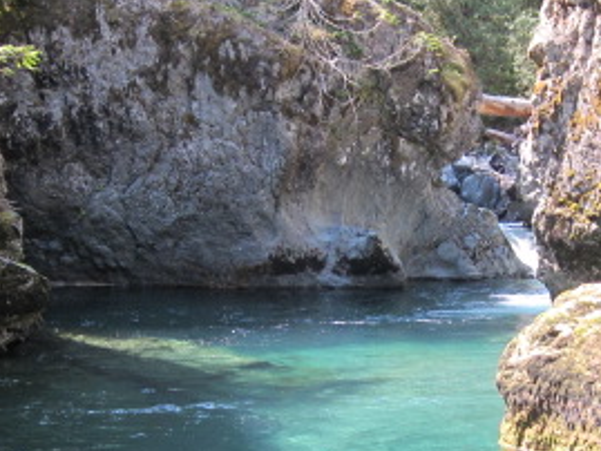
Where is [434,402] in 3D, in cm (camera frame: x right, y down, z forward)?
(147, 195, 1206)

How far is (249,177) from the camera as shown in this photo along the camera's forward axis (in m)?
23.5

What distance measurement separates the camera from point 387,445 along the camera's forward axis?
10228 mm

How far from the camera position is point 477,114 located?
26.5 m

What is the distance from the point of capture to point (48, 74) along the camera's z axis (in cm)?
2347

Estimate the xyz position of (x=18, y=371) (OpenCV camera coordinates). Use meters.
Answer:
(-3.48, 1.83, 14.01)

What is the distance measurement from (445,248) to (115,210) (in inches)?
305

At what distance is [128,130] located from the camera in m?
23.5

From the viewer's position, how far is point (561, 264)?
15971 millimetres

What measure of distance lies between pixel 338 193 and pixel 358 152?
3.30 ft

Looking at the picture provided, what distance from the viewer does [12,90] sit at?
23435 mm

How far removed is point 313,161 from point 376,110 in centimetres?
190

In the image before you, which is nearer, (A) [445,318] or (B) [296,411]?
(B) [296,411]

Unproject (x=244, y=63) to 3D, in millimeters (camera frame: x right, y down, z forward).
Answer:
(-1116, -3295, 23508)

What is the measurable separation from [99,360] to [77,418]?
11.6 ft

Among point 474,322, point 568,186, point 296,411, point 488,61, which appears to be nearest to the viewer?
point 296,411

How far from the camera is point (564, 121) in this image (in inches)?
642

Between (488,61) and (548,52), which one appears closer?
(548,52)

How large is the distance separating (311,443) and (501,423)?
1.82 metres

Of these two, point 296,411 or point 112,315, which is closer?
point 296,411

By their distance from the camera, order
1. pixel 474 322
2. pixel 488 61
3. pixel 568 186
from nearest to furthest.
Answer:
pixel 568 186, pixel 474 322, pixel 488 61

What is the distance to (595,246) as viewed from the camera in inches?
601

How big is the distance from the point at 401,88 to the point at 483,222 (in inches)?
163
